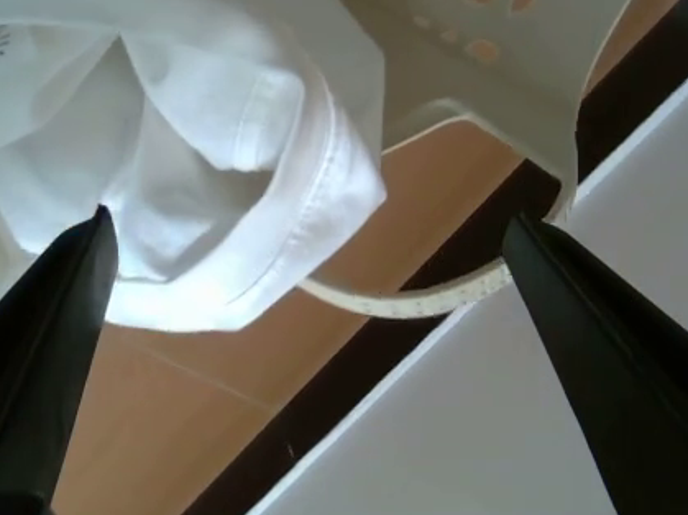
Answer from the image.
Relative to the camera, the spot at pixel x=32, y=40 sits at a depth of 6.1in.
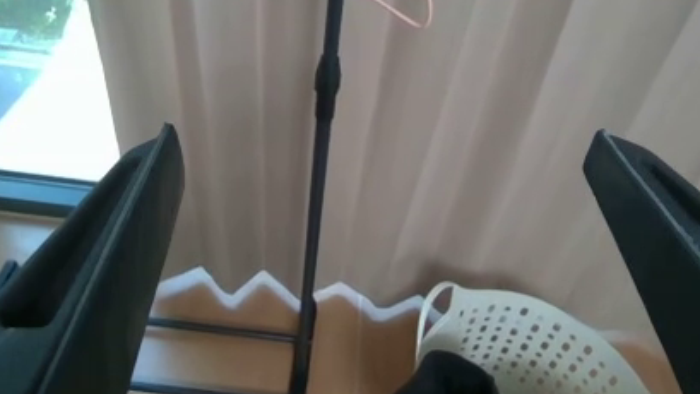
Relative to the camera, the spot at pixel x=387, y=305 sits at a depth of 59.2in.
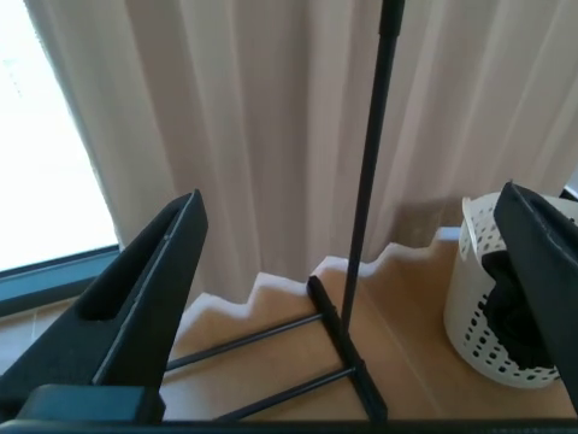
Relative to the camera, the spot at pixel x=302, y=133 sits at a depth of 32.9in.
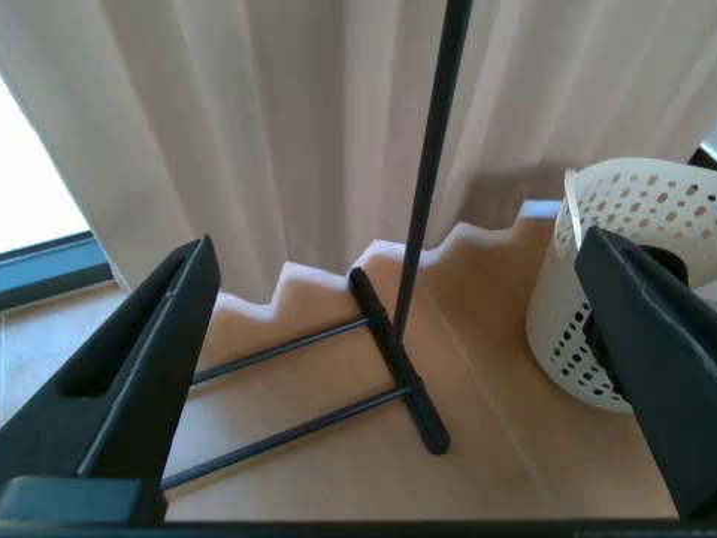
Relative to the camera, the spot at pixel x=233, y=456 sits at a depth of 33.4in.
